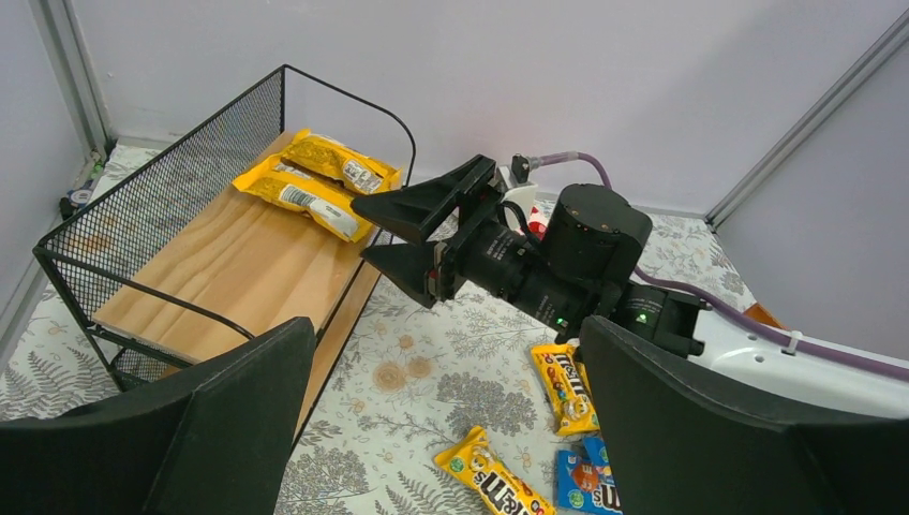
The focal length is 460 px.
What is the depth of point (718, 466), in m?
0.07
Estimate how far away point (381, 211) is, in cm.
37.3
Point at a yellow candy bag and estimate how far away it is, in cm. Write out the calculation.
Pixel: (563, 378)
Edges: (551, 345), (578, 433)
Size in the image = sqrt((578 - 551)^2 + (433 - 345)^2) = 92 px
Physical size ≈ 11.9 cm
Depth = focal length * physical size / size in the image = 460 * 11.9 / 92 = 59.5 cm
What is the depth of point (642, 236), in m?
0.30
